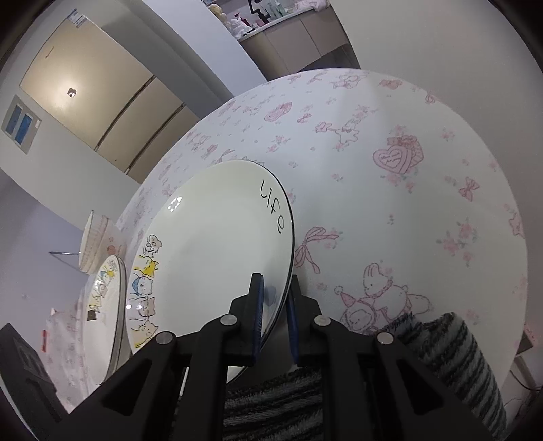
- lens-to-table at (390,210) distance: 0.12 m.
- range to the point at (318,65): 1.43 m.
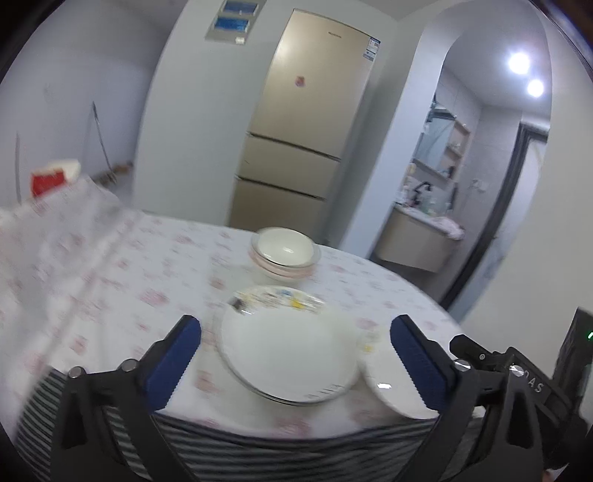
- lens-to-round table at (111,267) distance: 0.30 m.
- range to the beige fridge at (297,130): 1.05 m.
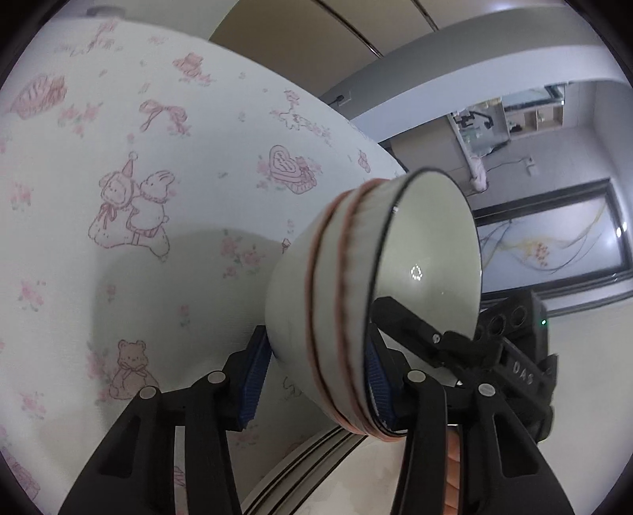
- lens-to-point at (118,324) distance: 0.08 m.
- range to the floral tablecloth at (158,198): 0.10 m.
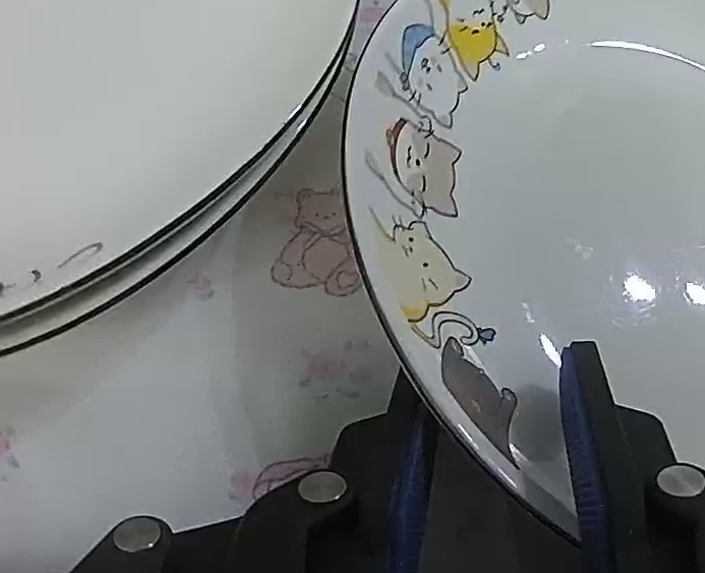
- lens-to-point at (9,405) distance: 0.12 m.
- range to the white plate at (652,209): 0.16 m.
